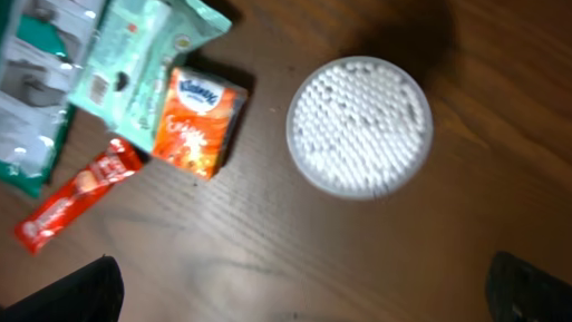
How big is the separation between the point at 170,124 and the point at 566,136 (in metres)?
0.30

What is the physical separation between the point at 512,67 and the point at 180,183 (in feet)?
0.91

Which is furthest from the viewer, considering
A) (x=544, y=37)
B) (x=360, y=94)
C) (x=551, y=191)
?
(x=551, y=191)

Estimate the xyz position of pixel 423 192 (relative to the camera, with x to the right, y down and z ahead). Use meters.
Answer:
(0.110, 0.025, 0.287)

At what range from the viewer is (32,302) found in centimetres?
7.3

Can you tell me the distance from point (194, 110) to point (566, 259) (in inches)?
12.46

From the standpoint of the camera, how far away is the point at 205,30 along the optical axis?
0.844ft

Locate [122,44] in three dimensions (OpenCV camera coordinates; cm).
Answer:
(-12.0, -8.6, 26.5)

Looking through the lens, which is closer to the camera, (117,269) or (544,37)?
(117,269)

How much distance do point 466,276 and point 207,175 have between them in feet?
0.76

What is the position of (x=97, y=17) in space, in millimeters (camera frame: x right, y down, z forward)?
(-143, -110, 276)

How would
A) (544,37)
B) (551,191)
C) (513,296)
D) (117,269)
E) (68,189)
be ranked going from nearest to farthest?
(513,296), (117,269), (544,37), (551,191), (68,189)

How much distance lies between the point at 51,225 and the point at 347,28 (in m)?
0.31

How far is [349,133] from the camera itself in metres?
0.20

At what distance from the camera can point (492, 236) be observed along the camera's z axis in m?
0.29

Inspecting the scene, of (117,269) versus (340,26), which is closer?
(117,269)

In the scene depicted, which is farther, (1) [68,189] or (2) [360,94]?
(1) [68,189]

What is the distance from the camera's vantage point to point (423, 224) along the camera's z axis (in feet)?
0.97

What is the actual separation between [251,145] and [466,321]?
9.49 inches

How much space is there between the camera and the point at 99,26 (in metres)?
0.28

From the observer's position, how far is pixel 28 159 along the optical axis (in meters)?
0.32

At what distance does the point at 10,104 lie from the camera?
303 millimetres

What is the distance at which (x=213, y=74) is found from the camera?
286mm
